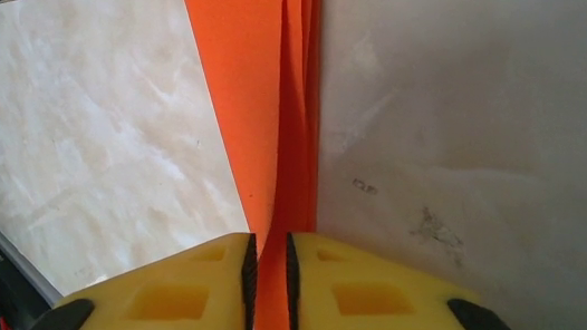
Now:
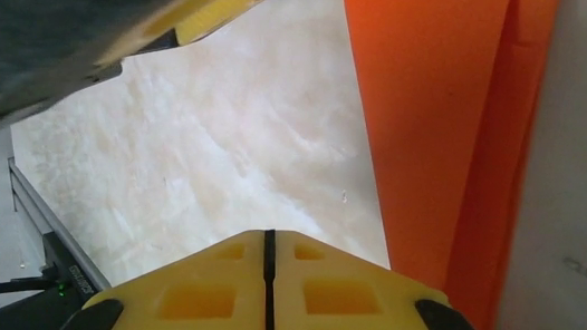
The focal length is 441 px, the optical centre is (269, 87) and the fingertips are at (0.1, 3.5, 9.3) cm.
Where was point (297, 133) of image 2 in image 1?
[157, 87]
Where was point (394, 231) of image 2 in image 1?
[238, 171]
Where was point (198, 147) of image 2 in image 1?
[78, 107]
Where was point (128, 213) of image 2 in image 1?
[26, 178]
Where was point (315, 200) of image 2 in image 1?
[177, 149]
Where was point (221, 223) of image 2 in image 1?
[106, 178]
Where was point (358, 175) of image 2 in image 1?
[207, 122]
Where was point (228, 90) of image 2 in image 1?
[97, 50]
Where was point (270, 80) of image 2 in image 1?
[131, 38]
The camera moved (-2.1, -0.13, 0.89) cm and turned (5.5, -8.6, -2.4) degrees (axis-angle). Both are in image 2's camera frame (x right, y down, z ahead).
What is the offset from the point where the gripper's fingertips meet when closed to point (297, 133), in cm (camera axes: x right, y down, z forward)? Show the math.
Same point in image 1: (157, 87)
Lens distortion: small
Corrected for the turn = (157, 87) rotated by (-5.5, 8.6, 2.4) degrees = (224, 126)
Shift in x = 224 - 297 = -73 px
Pixels from centre = 224 - 269 = -45 px
Depth = (focal length · move right - pixels from centre · move ahead) / shift = (441 · (-2.1) - (-45) · 0.89) / (-73) = (-926.1 - (-40.05)) / (-73) = -886.05 / (-73) = 12.1 cm
Right of the camera = (x - centre x) · depth / focal length = (297 - 269) · 12.1 / 441 = 0.8 cm
Down from the camera = (y - centre y) · depth / focal length = (133 - 87) · 12.1 / 441 = 1.3 cm
Offset = (right, down, depth) - fingertips = (0.8, 1.3, 12.1) - (0.1, 3.5, 9.3) = (0.7, -2.2, 2.8) cm
Between the fingers? no
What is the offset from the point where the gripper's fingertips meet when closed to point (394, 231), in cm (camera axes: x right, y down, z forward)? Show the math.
Same point in image 1: (238, 171)
Lens distortion: small
Corrected for the turn = (238, 171) rotated by (-5.5, 8.6, 2.4) degrees = (300, 216)
Shift in x = 300 - 394 = -94 px
Pixels from centre = 300 - 269 = 31 px
Depth = (focal length · move right - pixels from centre · move ahead) / shift = (441 · (-2.1) - 31 · 0.89) / (-94) = (-926.1 - 27.59) / (-94) = -953.69 / (-94) = 10.1 cm
Right of the camera = (x - centre x) · depth / focal length = (394 - 269) · 10.1 / 441 = 2.9 cm
Down from the camera = (y - centre y) · depth / focal length = (231 - 87) · 10.1 / 441 = 3.3 cm
Offset = (right, down, depth) - fingertips = (2.9, 3.3, 10.1) - (0.1, 3.5, 9.3) = (2.8, -0.2, 0.8) cm
Between the fingers? maybe
